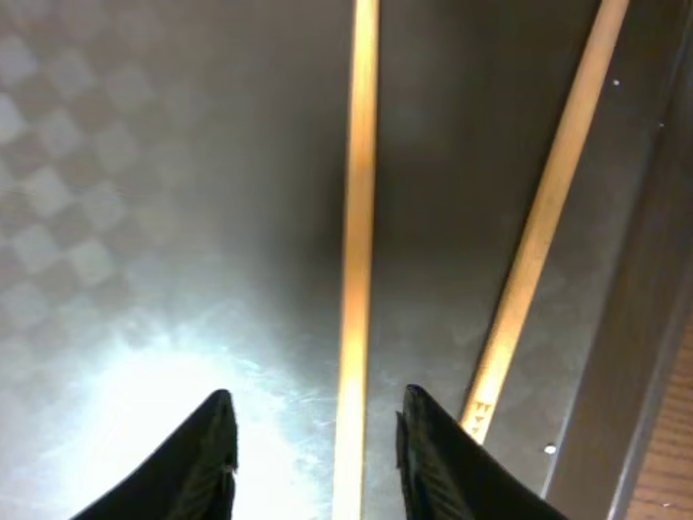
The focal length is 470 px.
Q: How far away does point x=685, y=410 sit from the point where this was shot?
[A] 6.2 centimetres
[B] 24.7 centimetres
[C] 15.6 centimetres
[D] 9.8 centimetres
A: [C] 15.6 centimetres
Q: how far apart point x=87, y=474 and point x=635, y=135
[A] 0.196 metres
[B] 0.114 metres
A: [A] 0.196 metres
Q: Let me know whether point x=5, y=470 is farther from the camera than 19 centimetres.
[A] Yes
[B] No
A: [B] No
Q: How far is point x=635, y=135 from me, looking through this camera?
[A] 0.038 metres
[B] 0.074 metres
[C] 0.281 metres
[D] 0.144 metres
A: [D] 0.144 metres
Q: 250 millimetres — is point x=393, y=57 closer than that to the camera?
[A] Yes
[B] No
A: [A] Yes
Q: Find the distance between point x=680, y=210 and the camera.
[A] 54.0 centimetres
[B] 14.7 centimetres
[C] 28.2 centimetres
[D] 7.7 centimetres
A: [B] 14.7 centimetres
